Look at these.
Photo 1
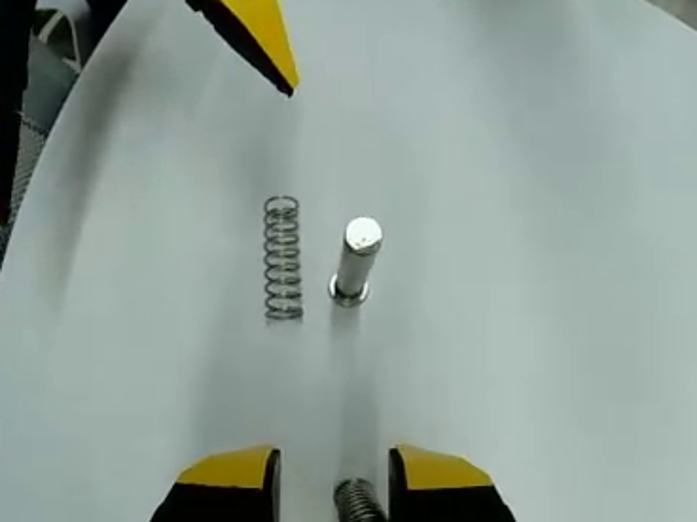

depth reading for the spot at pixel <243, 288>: 16.8 centimetres
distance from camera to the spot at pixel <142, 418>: 14.4 centimetres
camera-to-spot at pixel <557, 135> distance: 21.7 centimetres
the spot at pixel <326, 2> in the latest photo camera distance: 24.5 centimetres
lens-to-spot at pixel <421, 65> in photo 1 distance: 22.6 centimetres
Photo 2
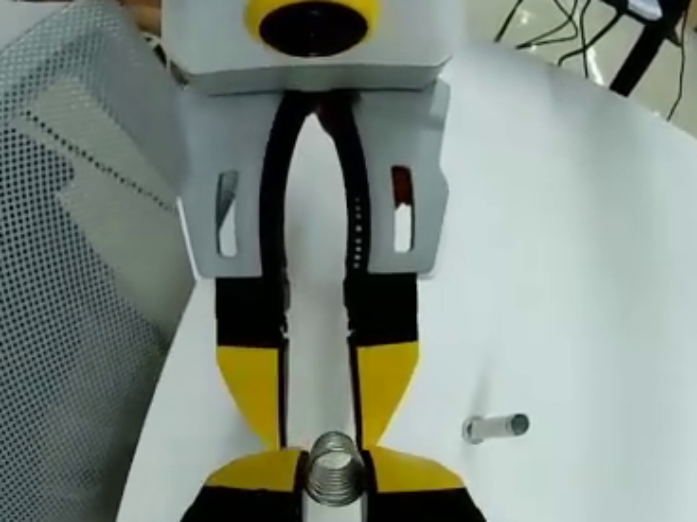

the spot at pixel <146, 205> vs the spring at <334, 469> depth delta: 13.4 centimetres
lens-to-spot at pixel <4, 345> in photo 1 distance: 14.7 centimetres
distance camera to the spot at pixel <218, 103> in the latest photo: 10.9 centimetres
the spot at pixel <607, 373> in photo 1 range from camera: 16.7 centimetres
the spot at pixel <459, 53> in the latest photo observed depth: 38.4 centimetres
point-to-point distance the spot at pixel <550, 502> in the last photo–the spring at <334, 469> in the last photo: 18.5 centimetres
